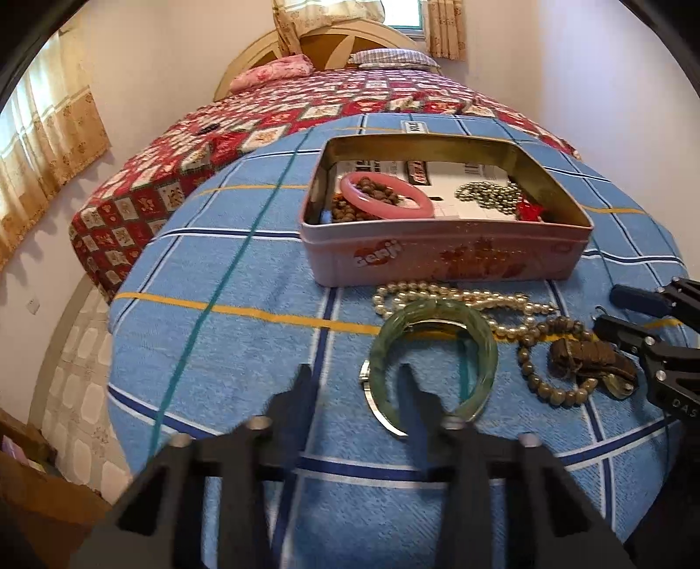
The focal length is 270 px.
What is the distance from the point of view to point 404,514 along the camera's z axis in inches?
3.27

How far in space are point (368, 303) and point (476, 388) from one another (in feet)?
0.262

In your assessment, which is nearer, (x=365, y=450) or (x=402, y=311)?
(x=365, y=450)

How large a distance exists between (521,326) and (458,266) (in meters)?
0.053

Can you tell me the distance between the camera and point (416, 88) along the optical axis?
2.270 ft

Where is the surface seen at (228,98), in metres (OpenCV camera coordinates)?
(-0.834, -1.362, 1.275)

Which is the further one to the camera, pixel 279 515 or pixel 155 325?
pixel 155 325

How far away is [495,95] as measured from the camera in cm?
158.6

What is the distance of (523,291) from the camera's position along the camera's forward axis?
0.155 m

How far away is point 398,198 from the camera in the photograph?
21.9cm

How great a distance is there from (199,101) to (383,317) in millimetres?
2808

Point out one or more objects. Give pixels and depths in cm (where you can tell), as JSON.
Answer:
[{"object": "pearl necklace", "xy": [508, 300]}, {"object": "red quilt", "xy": [262, 131], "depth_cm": 44.9}, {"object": "pink bangle", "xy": [385, 197]}, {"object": "green bangle", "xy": [437, 315]}, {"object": "metal bead chain", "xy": [490, 195]}, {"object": "thin silver bangle", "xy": [379, 416]}]

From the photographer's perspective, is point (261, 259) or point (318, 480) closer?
point (318, 480)

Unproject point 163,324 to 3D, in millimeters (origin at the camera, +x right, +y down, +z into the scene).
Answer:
(-125, 16, 146)

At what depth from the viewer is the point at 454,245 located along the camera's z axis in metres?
0.142

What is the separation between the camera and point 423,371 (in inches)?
5.19

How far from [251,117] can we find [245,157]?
1.310ft

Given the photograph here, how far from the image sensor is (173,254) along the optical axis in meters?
0.195
